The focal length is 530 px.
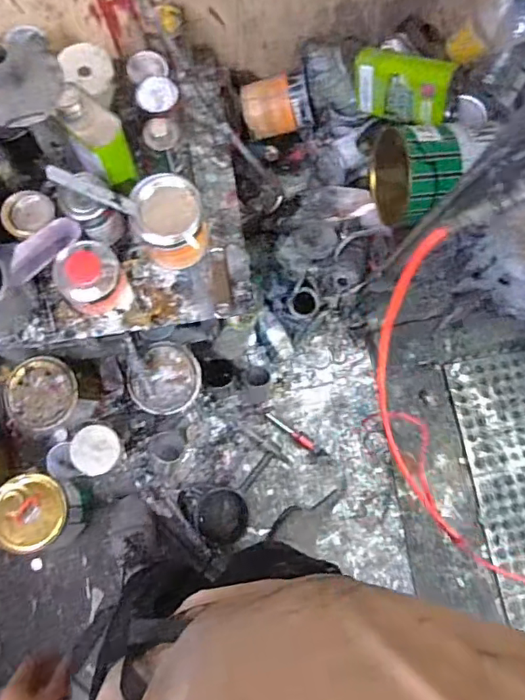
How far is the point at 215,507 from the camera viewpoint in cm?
130.5

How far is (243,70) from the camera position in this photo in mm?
1040

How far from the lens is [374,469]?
1.407m

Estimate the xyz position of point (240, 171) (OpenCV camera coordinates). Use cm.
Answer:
(-4.7, -38.1, 113.3)

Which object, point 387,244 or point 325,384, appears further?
point 325,384

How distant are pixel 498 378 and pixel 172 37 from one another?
1.145 meters

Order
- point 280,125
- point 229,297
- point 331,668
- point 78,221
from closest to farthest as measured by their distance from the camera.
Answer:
1. point 331,668
2. point 78,221
3. point 229,297
4. point 280,125

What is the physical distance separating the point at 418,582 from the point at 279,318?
75.4 cm

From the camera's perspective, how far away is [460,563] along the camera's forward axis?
134.9 cm

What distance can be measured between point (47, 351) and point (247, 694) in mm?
1027

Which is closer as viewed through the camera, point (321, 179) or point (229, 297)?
point (229, 297)

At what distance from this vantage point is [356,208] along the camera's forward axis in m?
1.105

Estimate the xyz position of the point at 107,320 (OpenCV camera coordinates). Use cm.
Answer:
(-25.8, -4.9, 88.1)

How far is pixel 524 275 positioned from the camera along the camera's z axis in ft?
1.951

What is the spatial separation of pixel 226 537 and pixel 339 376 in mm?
506

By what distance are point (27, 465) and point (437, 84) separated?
1.265 m

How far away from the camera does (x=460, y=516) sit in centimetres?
138.5

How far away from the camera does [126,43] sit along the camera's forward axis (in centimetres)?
93.6

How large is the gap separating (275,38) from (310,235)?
38.6cm

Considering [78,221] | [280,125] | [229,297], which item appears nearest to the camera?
[78,221]

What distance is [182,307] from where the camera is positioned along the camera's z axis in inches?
35.19

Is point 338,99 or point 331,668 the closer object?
point 331,668

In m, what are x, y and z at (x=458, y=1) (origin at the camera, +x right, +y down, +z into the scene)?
(0.359, -0.640, 0.973)
